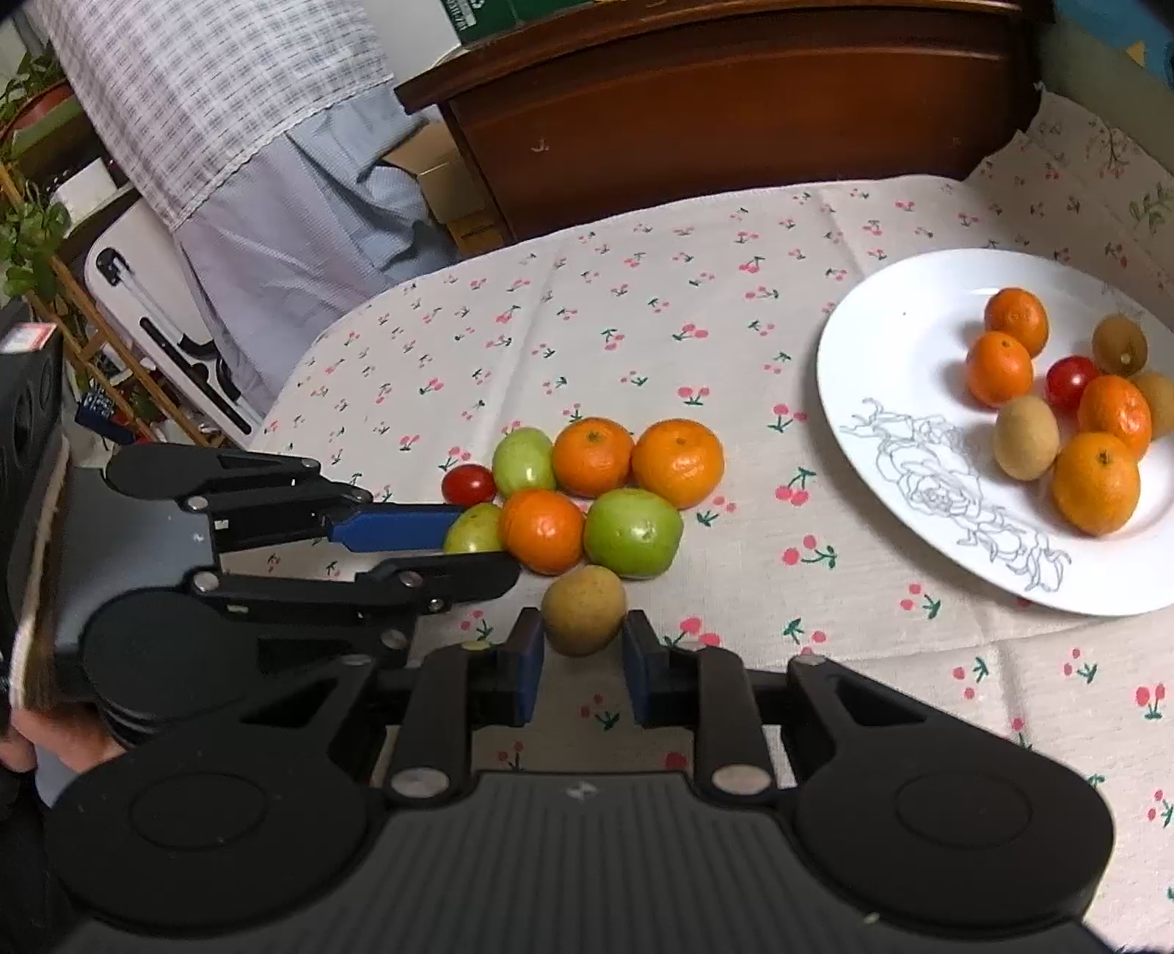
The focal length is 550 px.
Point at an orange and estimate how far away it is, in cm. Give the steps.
Location: (679, 461)
Endpoints: (639, 437), (717, 482)
Apparent size = sqrt((717 - 639)**2 + (482 - 437)**2) = 90 px
True size ~ 3.2 cm
Distance from the camera = focal length * true size / apparent size = 550 * 3.2 / 90 = 19.6 cm
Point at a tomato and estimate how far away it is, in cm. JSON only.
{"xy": [467, 485], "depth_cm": 22.5}
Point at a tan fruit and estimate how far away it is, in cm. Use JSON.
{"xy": [1025, 425], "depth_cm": 13.2}
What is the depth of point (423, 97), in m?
0.331
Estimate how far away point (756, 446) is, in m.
0.202
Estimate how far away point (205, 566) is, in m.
0.127
